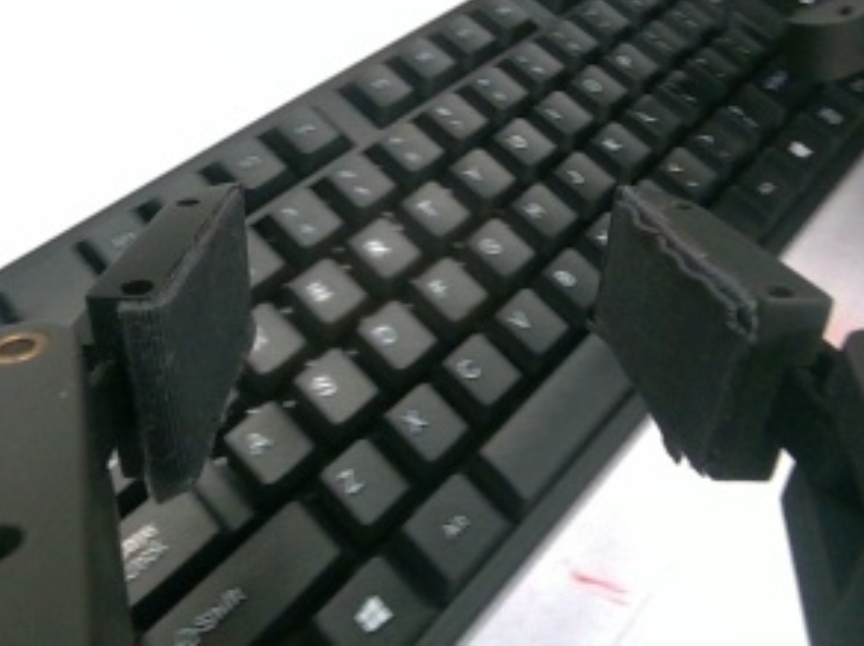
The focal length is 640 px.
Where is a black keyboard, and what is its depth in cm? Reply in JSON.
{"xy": [437, 408], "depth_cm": 14.3}
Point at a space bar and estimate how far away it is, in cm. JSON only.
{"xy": [538, 440], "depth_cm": 14.4}
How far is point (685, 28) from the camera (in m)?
0.220
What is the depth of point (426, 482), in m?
0.138
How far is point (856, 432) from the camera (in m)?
0.064
